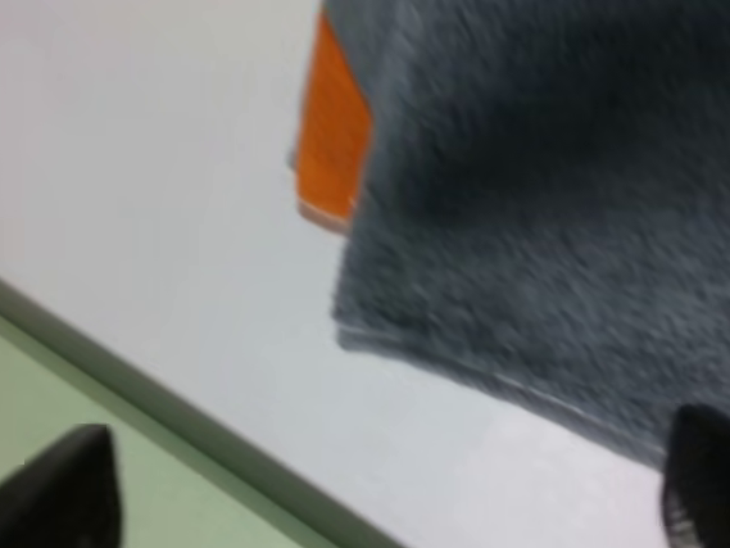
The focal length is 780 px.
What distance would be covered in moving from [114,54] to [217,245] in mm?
65

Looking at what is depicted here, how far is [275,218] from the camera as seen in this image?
224 mm

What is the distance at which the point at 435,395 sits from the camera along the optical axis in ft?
0.706

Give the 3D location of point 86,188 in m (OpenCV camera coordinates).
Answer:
(-0.092, -0.028, 0.258)

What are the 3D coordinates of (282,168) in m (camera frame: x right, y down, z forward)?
(-0.023, -0.029, 0.217)

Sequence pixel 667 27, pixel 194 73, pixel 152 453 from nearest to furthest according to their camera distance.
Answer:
pixel 667 27 → pixel 194 73 → pixel 152 453

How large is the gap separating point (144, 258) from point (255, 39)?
85 mm

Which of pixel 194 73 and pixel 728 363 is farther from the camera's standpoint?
pixel 194 73

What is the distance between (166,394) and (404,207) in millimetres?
127

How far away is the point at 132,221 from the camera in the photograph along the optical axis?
252 millimetres

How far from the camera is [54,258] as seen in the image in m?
0.277

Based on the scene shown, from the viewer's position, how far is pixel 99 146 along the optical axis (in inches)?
9.84

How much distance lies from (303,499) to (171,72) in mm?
138

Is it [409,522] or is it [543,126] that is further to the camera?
[409,522]

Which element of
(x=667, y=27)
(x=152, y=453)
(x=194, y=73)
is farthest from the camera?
(x=152, y=453)

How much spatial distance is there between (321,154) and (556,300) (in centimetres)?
6.8

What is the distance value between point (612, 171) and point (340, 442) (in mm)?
117

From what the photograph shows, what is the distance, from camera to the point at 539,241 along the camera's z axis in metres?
0.179

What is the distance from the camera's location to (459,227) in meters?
0.185

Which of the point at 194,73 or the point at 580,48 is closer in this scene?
the point at 580,48

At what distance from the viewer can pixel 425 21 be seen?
0.172 meters

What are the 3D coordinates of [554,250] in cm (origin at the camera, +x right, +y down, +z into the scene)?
(4.3, -0.5, 17.9)

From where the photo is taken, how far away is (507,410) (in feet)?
0.674
